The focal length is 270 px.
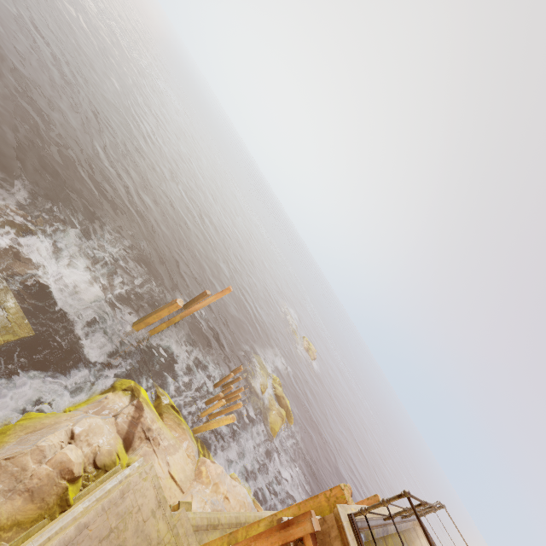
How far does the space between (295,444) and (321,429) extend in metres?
10.4

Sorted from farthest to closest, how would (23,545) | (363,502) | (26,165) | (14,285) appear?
1. (26,165)
2. (14,285)
3. (363,502)
4. (23,545)

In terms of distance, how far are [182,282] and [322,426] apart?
1056 inches

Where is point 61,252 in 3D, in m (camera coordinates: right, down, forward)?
(-10.04, -0.99, 12.98)

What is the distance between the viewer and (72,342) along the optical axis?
1156 cm

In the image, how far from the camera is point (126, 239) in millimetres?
19156

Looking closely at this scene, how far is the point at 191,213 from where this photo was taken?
34844 mm

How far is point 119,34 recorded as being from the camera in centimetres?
5503

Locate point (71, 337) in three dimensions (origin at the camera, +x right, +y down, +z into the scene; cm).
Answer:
(-861, 275, 1166)

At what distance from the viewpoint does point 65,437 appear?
25.0 feet

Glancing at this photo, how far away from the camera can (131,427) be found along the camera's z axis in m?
9.56

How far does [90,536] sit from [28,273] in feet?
31.4

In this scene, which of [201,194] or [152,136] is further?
[201,194]

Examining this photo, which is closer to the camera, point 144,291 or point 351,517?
point 351,517

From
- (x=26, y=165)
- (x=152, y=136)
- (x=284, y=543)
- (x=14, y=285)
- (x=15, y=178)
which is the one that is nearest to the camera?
(x=284, y=543)

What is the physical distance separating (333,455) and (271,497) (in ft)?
60.2

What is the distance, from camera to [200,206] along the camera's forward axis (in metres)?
40.2

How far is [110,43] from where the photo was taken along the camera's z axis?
148 ft

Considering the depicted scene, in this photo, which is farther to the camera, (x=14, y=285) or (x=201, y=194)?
(x=201, y=194)

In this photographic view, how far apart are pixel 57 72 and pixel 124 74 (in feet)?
79.2

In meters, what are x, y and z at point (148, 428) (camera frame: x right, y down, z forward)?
(-4.64, 5.77, 10.12)

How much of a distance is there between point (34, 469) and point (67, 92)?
28.4 m

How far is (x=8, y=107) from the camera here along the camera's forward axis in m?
15.8
